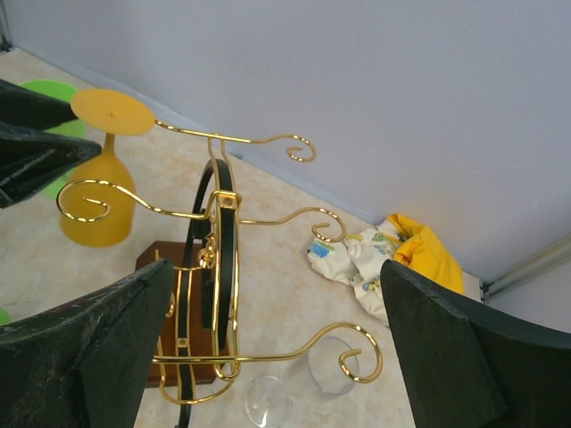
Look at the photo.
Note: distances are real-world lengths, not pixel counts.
The distance separating the point at <357, 245> and the point at <186, 183> is roughly 0.34 m.
The point at <357, 245> sits 0.65 m from the camera.
Seen from the camera, the point at <442, 189> lies further off than the point at <497, 41> by about 0.19 m.
The depth of the point at <544, 339> is 0.07 m.
The vector from the point at <544, 339> to the point at <497, 41> has a length of 0.56 m.
Of the point at <118, 125> and the point at <186, 183>, the camera is closer to the point at <118, 125>.
The photo places the point at <463, 234> at a depth of 0.74 m.
In the real scene, the point at <442, 189> and the point at <118, 125> are separated by 0.58 m, point to point.
